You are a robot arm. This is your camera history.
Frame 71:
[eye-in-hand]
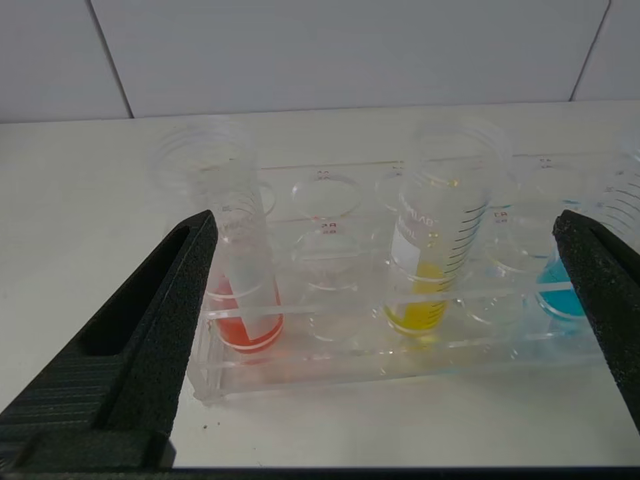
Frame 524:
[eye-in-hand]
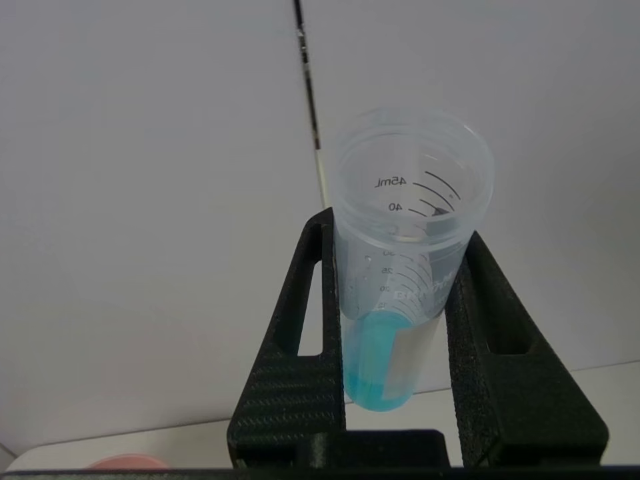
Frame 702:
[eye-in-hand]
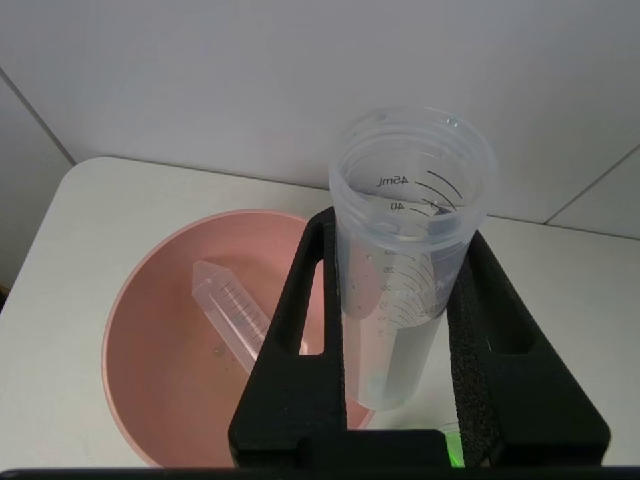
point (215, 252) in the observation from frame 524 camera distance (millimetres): 348
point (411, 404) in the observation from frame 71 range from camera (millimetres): 205
